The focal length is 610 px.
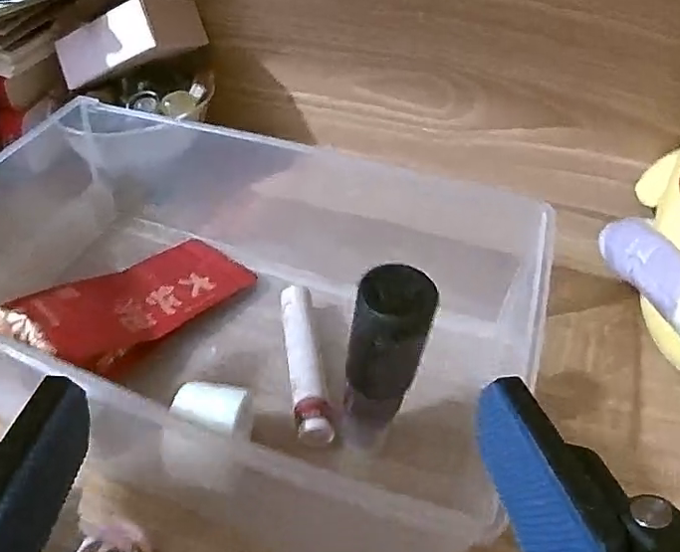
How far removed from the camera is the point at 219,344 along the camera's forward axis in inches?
11.43

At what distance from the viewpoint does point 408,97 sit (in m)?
0.38

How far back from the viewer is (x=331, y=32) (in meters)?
0.36

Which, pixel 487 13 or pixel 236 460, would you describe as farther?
pixel 487 13

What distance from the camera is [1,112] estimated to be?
13.64 inches

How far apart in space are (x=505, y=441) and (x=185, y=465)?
0.12 metres

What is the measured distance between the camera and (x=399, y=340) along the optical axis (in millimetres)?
190

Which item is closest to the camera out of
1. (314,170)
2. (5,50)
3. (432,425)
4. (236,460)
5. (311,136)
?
(236,460)

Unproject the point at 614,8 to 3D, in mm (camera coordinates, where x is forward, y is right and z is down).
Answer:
(299, 159, -146)

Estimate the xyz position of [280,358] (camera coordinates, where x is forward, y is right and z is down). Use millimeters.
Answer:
(287, -28, 39)

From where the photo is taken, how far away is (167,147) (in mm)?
310

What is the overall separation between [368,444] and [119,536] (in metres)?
0.11

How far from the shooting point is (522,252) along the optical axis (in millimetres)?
281

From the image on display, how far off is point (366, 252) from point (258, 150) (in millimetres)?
75

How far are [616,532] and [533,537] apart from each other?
0.062 ft

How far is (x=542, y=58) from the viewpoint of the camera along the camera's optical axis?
0.33 m

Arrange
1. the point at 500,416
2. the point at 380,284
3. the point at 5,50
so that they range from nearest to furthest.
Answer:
the point at 500,416
the point at 380,284
the point at 5,50

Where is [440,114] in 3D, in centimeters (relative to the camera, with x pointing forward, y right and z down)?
(37.6, 6.5, -10.1)

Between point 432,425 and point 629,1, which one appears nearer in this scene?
point 432,425

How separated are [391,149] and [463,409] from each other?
19.6 cm

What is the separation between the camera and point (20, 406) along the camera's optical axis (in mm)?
223

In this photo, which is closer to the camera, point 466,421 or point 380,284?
point 380,284

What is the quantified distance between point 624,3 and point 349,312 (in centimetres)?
23.0
